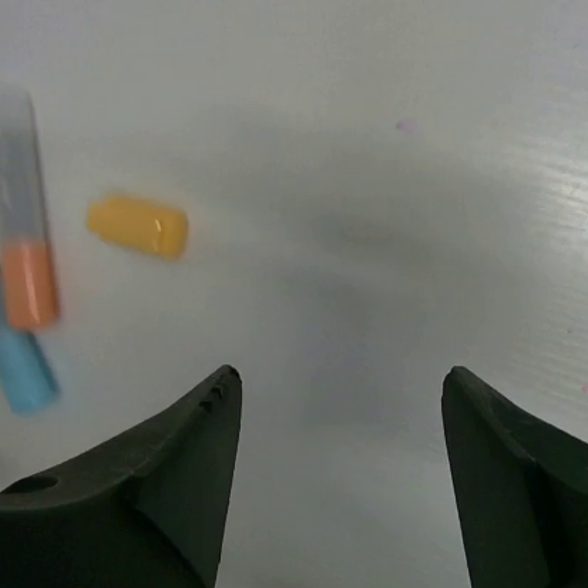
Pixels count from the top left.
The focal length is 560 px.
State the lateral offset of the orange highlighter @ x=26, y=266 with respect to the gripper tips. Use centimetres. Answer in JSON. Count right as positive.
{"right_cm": -16}
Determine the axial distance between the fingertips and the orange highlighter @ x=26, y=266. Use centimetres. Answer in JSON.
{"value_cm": 11}
